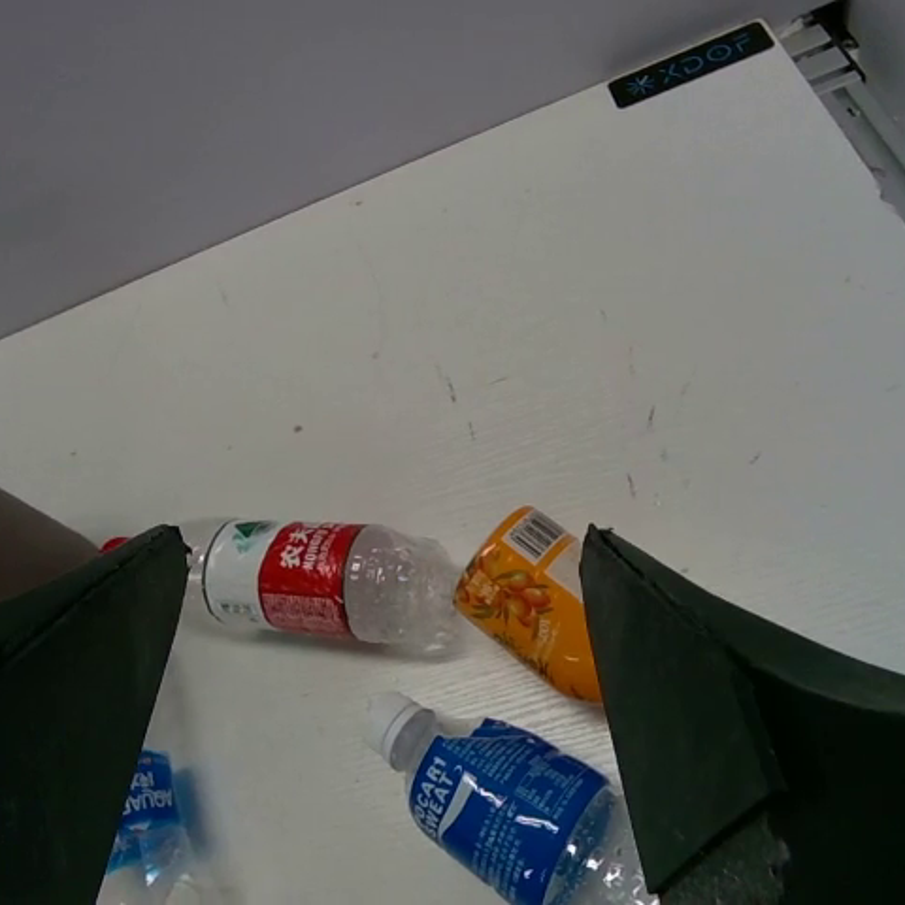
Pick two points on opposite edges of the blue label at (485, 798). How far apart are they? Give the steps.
Real size ~ 6.8 cm
Endpoints: (420, 763), (566, 842)
Size in pixels = sqrt((566 - 420)**2 + (842 - 763)**2) = 166 px
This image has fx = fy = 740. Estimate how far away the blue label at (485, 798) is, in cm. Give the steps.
Depth = focal length * real size / size in pixels = 740 * 6.8 / 166 = 30.3 cm
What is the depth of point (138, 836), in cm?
37.4
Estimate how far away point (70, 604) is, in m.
0.10
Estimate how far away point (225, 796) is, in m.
0.41
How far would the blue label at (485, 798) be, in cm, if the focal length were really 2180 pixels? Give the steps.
Depth = focal length * real size / size in pixels = 2180 * 6.8 / 166 = 89.3 cm
